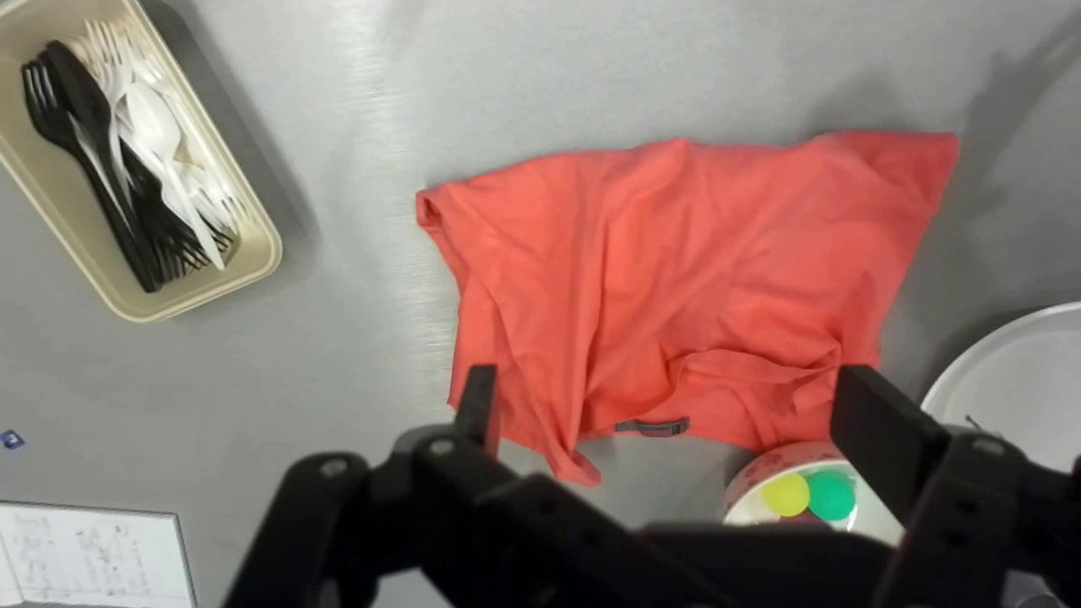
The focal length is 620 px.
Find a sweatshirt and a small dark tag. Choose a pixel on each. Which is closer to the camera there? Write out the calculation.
Sweatshirt: pixel (676, 253), depth ≈ 43.2 cm
Small dark tag: pixel (651, 426), depth ≈ 54.1 cm
Depths: 43.2 < 54.1
Answer: sweatshirt
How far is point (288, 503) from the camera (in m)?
0.10
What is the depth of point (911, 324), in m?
0.51
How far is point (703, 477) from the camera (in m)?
0.58
